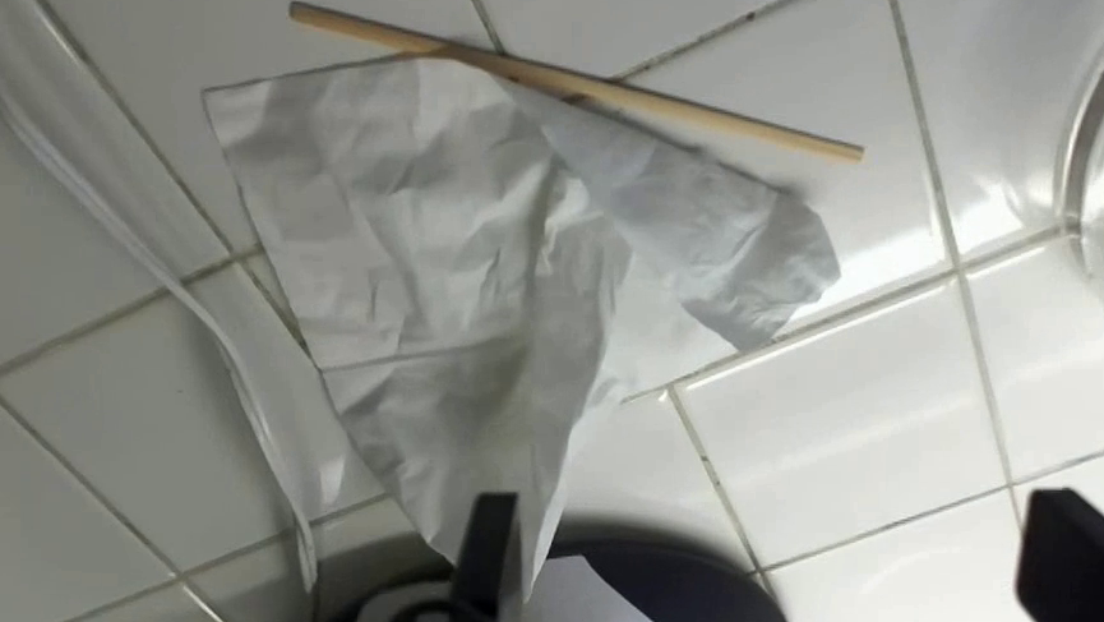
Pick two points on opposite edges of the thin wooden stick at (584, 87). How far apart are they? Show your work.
Actual span ≈ 18.3 cm
Opposite edges: (289, 12), (860, 158)
Span in pixels = sqrt((860 - 289)^2 + (158 - 12)^2) = 589 px
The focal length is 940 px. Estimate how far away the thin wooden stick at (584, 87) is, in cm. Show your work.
Depth = focal length * actual span / span in pixels = 940 * 18.3 / 589 = 29.2 cm
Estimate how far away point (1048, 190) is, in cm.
31.7
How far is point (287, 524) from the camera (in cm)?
39.5
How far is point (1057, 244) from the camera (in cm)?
32.9
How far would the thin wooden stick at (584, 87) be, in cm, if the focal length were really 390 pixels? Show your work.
Depth = focal length * actual span / span in pixels = 390 * 18.3 / 589 = 12.1 cm
